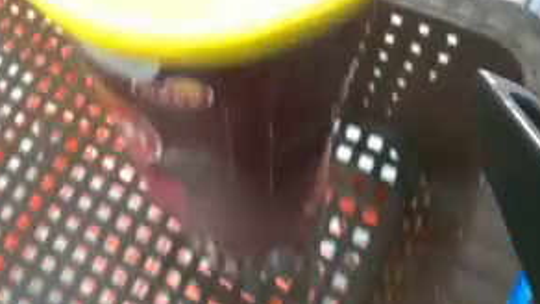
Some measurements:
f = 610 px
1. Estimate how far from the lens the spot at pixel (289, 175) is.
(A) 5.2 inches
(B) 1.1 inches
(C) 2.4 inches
(A) 5.2 inches
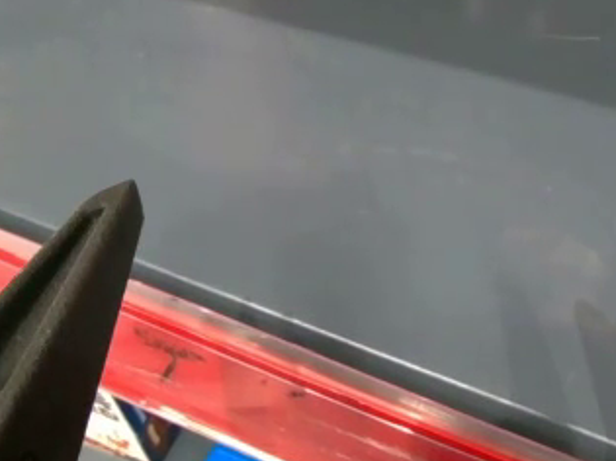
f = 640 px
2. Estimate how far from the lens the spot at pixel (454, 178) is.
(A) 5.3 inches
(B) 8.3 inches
(B) 8.3 inches
